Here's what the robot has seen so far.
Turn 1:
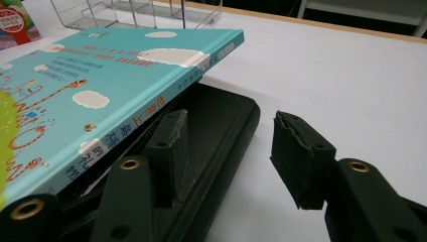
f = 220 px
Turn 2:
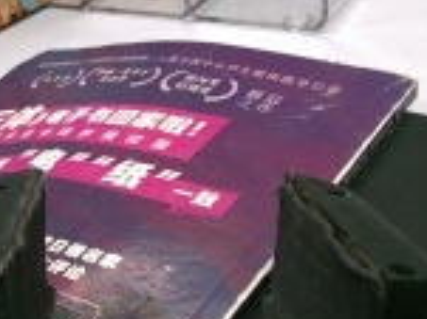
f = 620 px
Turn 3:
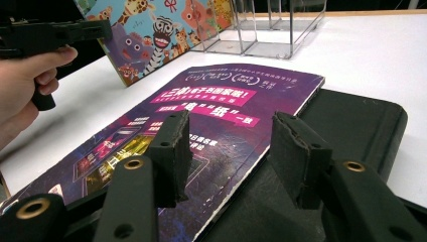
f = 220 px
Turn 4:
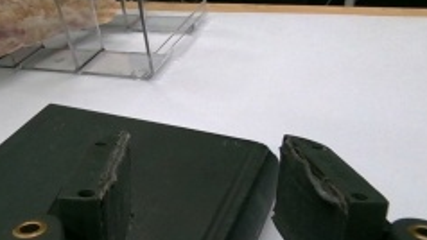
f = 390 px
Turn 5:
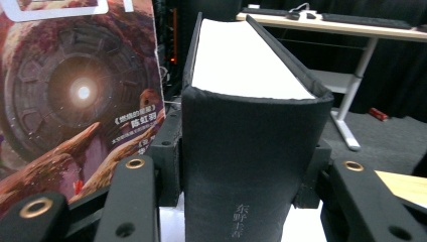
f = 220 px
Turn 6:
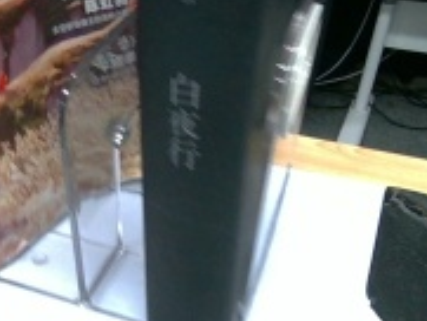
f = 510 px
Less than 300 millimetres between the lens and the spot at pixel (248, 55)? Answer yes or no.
yes
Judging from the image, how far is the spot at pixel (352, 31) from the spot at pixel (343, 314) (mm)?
1680 millimetres
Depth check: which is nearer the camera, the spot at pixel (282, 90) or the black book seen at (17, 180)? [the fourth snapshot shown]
the black book seen at (17, 180)
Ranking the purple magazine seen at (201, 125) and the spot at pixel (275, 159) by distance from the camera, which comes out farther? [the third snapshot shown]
the purple magazine seen at (201, 125)
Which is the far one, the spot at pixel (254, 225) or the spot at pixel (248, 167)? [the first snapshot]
the spot at pixel (248, 167)
